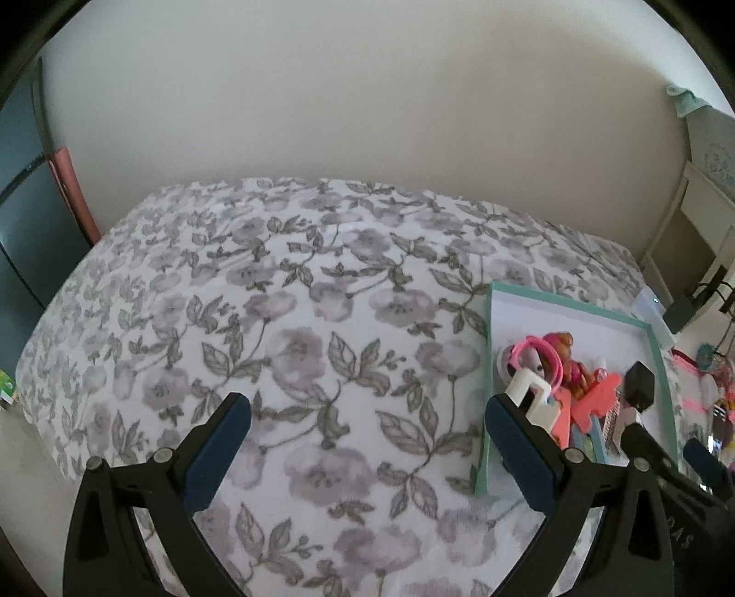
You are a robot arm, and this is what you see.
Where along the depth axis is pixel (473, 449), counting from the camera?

8.7 in.

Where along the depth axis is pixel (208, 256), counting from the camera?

15.5 in.

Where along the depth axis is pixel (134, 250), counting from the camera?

16.9 in.

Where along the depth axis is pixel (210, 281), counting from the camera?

14.1 in.

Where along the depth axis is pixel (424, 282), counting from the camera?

13.6 in.

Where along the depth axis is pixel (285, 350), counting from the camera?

11.4 in.

